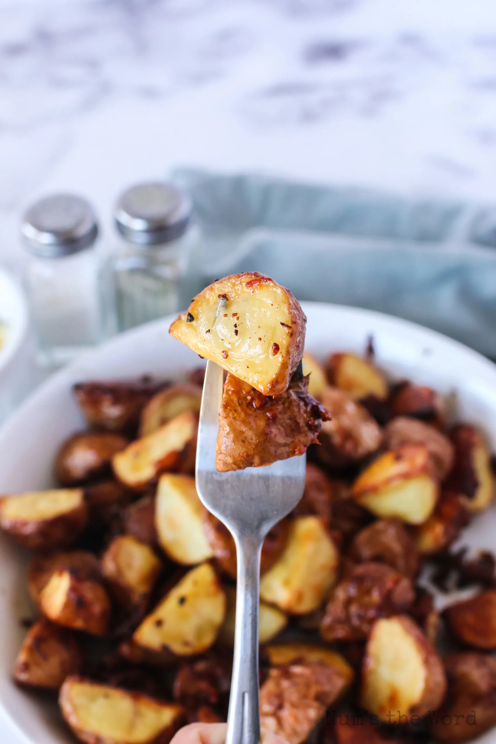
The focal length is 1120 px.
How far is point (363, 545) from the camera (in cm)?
41.9
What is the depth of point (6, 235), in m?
0.604
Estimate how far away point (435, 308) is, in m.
0.507
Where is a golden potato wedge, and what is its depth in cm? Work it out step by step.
Position in the image: (246, 330)
Edge pixels: (191, 302), (300, 357)
Span in pixels = sqrt((300 - 191)^2 + (357 - 302)^2) = 122 px
True span: about 3.3 cm
Depth = focal length * true span / span in pixels = 1120 * 3.3 / 122 = 30.3 cm
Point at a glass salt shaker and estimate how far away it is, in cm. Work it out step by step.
Position in the image: (62, 276)
Edge pixels: (60, 194), (67, 361)
Span in pixels = sqrt((67 - 60)^2 + (361 - 194)^2) = 167 px
True span: about 7.7 cm
Depth = focal length * true span / span in pixels = 1120 * 7.7 / 167 = 51.6 cm
